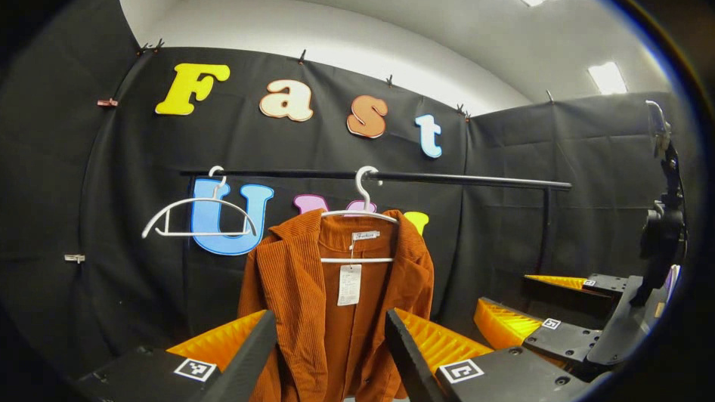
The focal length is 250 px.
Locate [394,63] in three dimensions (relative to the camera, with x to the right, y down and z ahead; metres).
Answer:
(0.305, -1.151, 1.516)

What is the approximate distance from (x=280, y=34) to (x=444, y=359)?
5.382 ft

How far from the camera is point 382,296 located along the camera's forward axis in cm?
47.1

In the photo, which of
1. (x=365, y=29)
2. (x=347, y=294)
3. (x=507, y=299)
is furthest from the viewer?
(x=365, y=29)

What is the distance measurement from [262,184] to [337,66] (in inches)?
31.37

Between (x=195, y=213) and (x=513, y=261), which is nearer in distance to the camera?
(x=195, y=213)

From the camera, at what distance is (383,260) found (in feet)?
1.542

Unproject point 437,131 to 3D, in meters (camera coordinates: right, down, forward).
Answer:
(0.435, -0.414, 1.191)

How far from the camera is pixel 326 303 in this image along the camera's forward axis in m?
0.411

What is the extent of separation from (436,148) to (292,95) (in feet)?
2.497

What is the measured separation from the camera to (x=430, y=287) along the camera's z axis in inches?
18.95

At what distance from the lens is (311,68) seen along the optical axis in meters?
0.996

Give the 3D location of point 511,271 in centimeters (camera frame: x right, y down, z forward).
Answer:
(74.6, 37.5, 94.3)

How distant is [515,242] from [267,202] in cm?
111.0

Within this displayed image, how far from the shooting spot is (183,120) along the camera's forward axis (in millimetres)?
740

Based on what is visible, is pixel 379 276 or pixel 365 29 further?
pixel 365 29

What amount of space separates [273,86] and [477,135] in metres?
1.010

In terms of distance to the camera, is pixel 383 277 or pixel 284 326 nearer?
pixel 284 326

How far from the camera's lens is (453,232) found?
1200 mm

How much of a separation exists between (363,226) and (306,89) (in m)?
0.857

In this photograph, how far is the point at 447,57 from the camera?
1648 mm

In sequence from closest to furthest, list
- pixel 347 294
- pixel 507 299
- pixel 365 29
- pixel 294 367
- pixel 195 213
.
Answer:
pixel 294 367 → pixel 347 294 → pixel 195 213 → pixel 507 299 → pixel 365 29

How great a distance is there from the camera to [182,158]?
0.740 m
